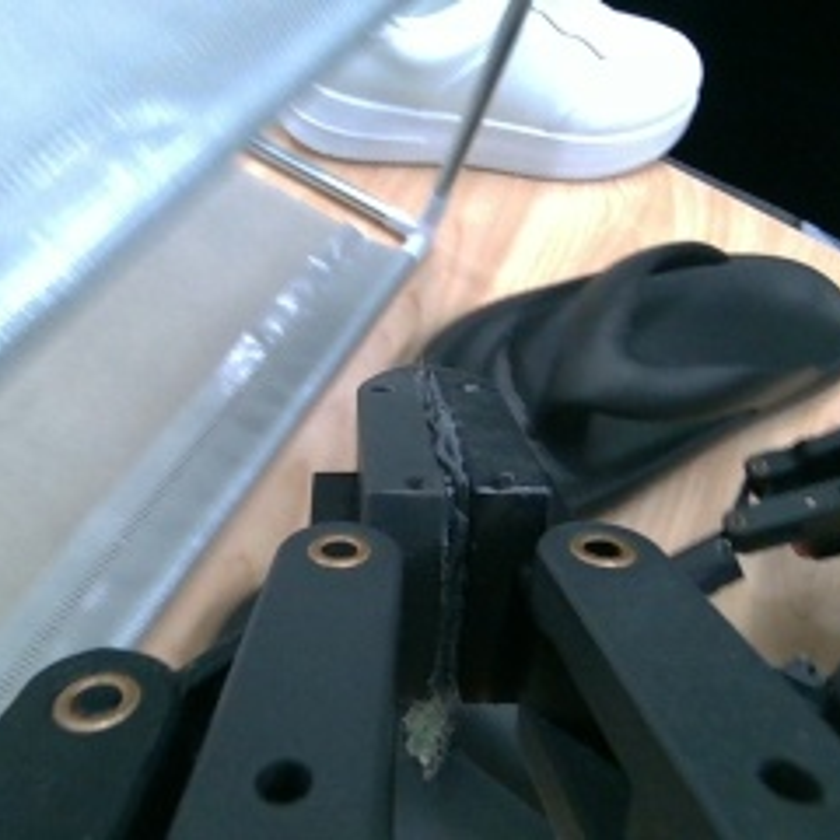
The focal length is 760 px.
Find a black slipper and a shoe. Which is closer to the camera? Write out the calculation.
Black slipper: pixel (638, 358), depth ~ 31.4 cm
Shoe: pixel (589, 110), depth ~ 43.1 cm
Depths: 31.4 < 43.1
Closer to the camera: black slipper
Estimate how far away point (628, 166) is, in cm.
47.2
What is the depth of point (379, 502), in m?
0.080
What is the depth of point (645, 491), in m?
0.353
